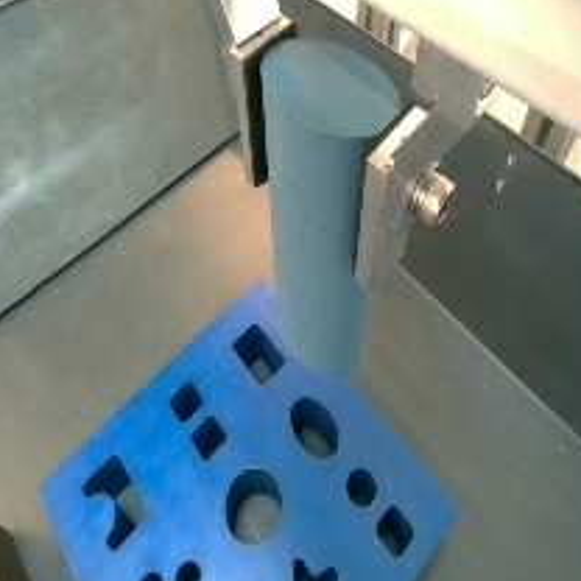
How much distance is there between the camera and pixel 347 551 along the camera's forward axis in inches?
12.01

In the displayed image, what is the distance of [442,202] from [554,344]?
0.326m

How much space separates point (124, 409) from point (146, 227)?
20.7 centimetres

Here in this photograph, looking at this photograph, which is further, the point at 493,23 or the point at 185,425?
the point at 185,425

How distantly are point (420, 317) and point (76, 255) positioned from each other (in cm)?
38.4

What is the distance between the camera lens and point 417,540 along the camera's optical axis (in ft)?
1.007

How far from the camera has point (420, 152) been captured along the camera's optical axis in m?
0.109

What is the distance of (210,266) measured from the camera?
19.25 inches

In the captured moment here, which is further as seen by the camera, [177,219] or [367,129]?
[177,219]

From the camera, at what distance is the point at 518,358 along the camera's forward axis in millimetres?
406

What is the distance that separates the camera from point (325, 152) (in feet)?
0.376

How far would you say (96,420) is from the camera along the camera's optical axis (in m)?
0.409

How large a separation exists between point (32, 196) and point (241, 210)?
22.8 cm

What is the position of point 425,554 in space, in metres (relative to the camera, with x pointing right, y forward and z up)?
(0.096, 0.303, -0.140)

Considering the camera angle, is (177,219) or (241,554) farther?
(177,219)

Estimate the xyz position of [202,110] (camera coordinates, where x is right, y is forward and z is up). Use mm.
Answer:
(-113, 564, 174)

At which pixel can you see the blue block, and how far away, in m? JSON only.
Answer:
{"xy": [249, 473], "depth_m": 0.341}

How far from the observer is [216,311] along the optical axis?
0.461 metres
